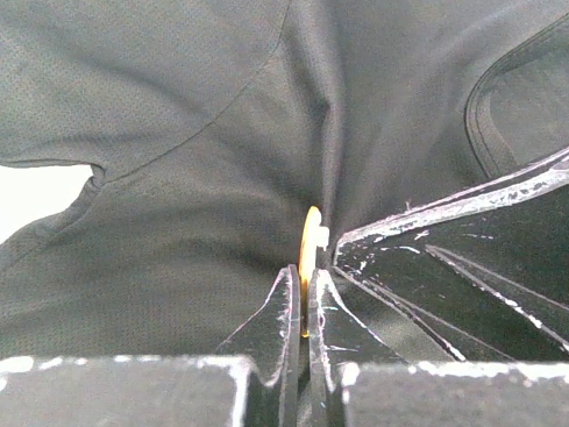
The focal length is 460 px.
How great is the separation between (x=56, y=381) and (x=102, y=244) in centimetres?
13.8

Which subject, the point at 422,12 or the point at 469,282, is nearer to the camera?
the point at 469,282

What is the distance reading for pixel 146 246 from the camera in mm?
166

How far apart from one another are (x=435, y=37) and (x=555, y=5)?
2.13 inches

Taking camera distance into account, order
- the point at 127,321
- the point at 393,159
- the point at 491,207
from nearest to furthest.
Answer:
the point at 491,207 < the point at 127,321 < the point at 393,159

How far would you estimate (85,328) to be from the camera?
0.160 metres

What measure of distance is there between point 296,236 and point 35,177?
0.094 meters

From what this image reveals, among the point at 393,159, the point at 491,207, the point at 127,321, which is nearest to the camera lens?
the point at 491,207

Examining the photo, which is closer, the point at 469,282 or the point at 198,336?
the point at 469,282

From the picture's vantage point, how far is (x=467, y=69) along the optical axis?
19.2 cm

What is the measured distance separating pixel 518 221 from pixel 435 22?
121 millimetres

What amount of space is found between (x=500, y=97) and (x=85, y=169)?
0.566 ft

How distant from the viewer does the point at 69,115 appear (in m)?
0.167

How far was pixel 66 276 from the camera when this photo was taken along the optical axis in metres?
0.161

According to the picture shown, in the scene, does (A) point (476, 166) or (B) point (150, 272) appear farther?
(A) point (476, 166)

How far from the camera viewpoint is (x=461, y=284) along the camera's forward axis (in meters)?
0.120

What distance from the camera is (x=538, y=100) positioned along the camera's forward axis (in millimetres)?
201

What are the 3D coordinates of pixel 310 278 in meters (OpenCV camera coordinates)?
(0.008, 0.019, 0.134)

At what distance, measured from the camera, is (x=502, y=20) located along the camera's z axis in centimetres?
19.1

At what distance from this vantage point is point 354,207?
0.176 m

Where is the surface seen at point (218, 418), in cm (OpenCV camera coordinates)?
(-0.5, 1.5, 3.2)

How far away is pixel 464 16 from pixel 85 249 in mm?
179

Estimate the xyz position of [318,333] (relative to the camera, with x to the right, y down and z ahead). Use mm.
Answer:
(7, 25, 93)
